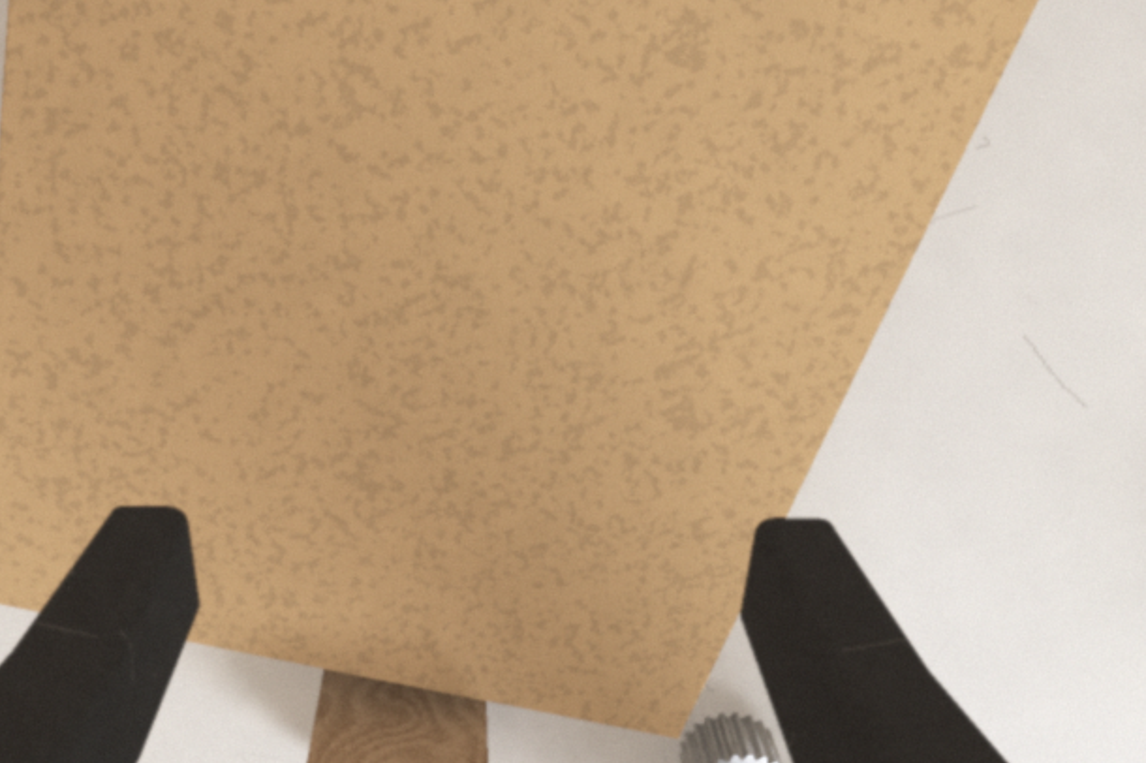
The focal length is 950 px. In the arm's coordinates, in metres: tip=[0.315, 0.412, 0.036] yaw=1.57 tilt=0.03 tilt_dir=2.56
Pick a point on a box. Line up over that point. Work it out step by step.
Box: at (457, 228)
Spot straight below the gripper: (467, 253)
Gap right in the picture ≈ -0.003 m
Gap up in the picture ≈ 0.007 m
Picture right, in the arm's axes = (cos(yaw), sin(yaw)) = (cos(1.57), sin(1.57)) = (0.001, 1.000)
Picture up, in the arm's axes = (-sin(yaw), cos(yaw)) = (-1.000, 0.001)
Move = gap right × picture right + gap up × picture up = -0.003 × (0.001, 1.000) + 0.007 × (-1.000, 0.001) = (-0.007, -0.003) m
Goal = tip + move = (0.315, 0.412) + (-0.007, -0.003) = (0.308, 0.409) m
Distance to move = √((-0.007)² + (-0.003)²) = 0.008 m
Lined up before the move (within 0.02 m)? 0.008 < 0.02, so yes
